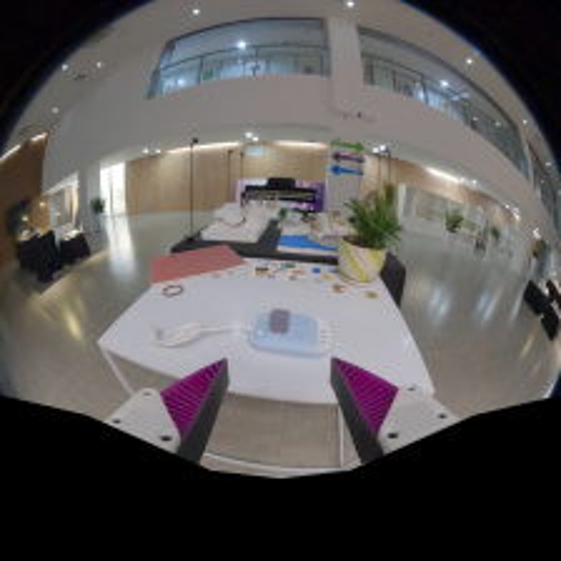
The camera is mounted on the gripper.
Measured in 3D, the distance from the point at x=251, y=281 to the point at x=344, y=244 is 34.0 centimetres.
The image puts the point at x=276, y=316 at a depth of 46.6 centimetres.
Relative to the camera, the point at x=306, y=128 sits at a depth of 333.3 centimetres.
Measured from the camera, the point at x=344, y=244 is 71.3 centimetres away.
